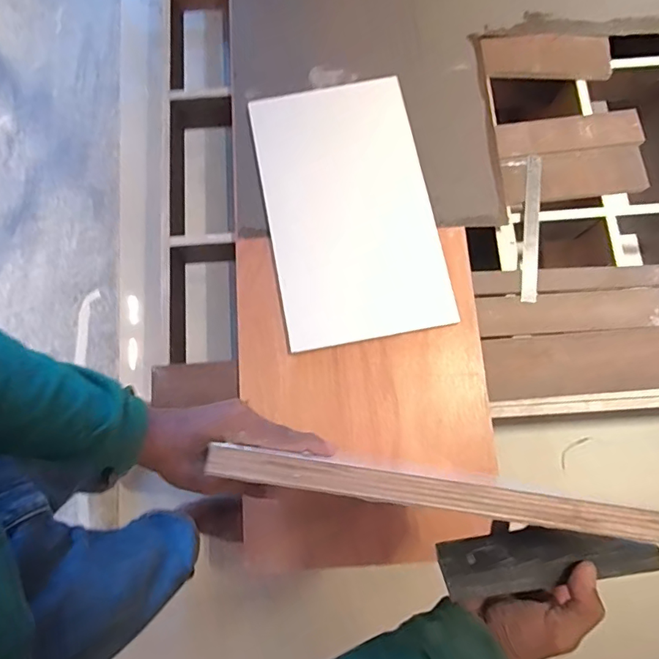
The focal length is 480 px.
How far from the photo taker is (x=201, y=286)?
1.328 meters

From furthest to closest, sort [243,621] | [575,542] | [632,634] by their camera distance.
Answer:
[632,634]
[243,621]
[575,542]

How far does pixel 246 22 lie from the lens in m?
1.458

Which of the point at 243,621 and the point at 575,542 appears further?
the point at 243,621

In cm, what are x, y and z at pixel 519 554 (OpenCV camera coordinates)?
(16.7, 19.8, 42.5)

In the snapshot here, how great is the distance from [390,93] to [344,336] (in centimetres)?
53.5

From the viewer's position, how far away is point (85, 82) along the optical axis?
1412 mm

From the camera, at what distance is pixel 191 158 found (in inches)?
47.69

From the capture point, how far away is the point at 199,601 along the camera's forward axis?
106.4 centimetres

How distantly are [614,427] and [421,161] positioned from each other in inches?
32.63

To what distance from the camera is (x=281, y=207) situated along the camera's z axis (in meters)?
1.040

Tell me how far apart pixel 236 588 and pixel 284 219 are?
32.99 inches

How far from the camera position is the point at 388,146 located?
1.037 m

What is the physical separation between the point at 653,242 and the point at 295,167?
94.9 cm

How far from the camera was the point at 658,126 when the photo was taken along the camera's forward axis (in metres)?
1.147

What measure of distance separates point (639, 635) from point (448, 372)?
88.3cm

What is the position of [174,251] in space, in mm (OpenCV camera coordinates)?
(-332, -167, 1007)

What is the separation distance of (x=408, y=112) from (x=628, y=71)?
1.688ft

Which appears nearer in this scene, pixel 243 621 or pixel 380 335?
pixel 380 335

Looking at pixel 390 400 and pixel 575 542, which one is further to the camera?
pixel 390 400

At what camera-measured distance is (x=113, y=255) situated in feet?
4.228

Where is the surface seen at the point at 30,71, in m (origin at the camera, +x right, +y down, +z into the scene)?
(-0.905, -0.782, 1.409)

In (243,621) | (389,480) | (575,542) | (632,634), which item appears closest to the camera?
(389,480)
